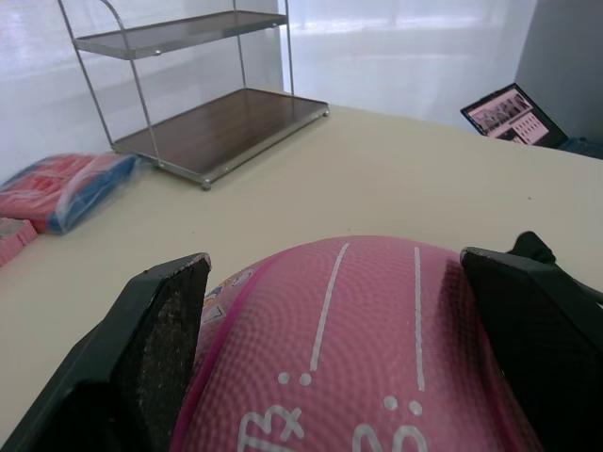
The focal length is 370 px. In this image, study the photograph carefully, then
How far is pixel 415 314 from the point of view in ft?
0.284

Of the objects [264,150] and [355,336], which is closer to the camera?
[355,336]

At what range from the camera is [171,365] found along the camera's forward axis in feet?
0.246

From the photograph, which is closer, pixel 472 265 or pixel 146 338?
pixel 146 338

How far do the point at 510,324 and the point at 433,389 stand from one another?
0.070 ft

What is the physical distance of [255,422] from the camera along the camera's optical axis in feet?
0.234

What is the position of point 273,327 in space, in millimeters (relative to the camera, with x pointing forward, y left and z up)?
(87, 7, -24)

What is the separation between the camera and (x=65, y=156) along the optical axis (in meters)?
0.533

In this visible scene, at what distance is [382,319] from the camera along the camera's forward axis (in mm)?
84

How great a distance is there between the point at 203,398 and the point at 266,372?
16 mm

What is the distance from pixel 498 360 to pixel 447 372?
0.014 meters

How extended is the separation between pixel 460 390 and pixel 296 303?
4.0 centimetres

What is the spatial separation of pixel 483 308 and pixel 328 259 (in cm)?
4.2

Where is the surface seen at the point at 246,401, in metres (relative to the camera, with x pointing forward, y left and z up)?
(0.075, 0.012, -0.035)

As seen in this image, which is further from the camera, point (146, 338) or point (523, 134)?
point (523, 134)

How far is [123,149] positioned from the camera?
579mm

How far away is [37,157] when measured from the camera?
21.69 inches

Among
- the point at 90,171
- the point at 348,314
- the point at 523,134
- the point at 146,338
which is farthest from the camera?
the point at 523,134

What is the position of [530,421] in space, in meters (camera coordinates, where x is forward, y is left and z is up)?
(0.071, -0.044, -0.038)

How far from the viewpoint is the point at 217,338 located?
3.65 inches

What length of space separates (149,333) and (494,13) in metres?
1.273

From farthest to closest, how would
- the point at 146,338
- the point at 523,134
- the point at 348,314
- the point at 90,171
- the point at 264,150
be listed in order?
the point at 523,134
the point at 264,150
the point at 90,171
the point at 348,314
the point at 146,338

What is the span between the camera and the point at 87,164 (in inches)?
19.47
